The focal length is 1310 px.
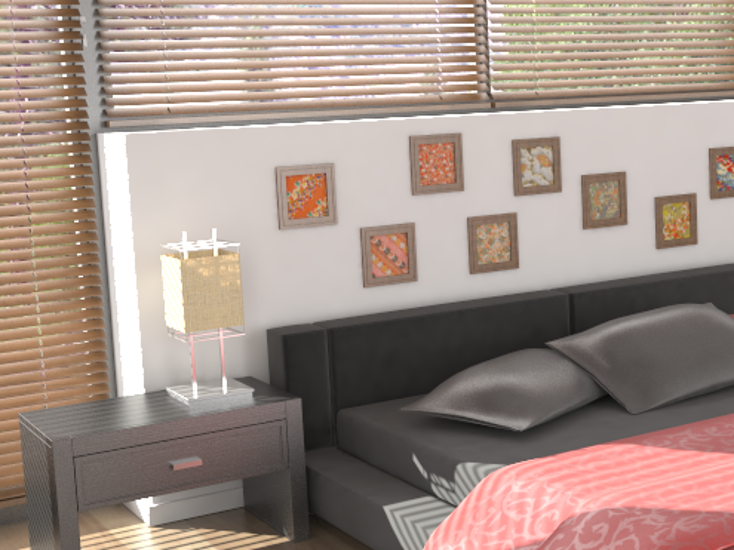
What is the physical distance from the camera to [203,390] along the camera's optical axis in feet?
13.0

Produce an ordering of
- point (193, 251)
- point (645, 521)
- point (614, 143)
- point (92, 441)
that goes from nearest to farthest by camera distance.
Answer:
point (645, 521), point (92, 441), point (193, 251), point (614, 143)

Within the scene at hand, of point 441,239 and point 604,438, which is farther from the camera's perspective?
point 441,239

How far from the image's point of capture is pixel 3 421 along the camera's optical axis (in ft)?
13.9

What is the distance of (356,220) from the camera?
437 cm

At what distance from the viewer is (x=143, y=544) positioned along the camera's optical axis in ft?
13.1

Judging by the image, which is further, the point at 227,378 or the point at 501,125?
the point at 501,125

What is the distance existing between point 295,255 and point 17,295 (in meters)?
0.86

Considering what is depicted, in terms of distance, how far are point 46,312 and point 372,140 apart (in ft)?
3.81

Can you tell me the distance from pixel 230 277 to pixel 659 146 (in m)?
1.88

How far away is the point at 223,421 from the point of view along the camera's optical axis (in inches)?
148

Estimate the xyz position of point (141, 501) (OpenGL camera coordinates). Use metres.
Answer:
(-0.69, -0.70, -4.20)

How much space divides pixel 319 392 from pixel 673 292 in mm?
1436

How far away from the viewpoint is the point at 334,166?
14.2 ft

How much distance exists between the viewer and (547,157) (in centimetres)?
468

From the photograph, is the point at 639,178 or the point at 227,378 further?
the point at 639,178

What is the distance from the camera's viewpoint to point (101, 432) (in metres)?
3.62

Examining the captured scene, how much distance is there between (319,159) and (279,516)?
1141 mm

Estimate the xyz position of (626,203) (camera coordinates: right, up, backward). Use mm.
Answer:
(968, 266, -4842)

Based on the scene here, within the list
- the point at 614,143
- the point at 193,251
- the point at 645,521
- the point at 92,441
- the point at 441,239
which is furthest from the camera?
the point at 614,143

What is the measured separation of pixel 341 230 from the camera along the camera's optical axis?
4352mm

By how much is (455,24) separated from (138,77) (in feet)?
4.01

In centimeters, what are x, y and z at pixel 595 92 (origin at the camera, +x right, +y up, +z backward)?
(89, 71, -508)
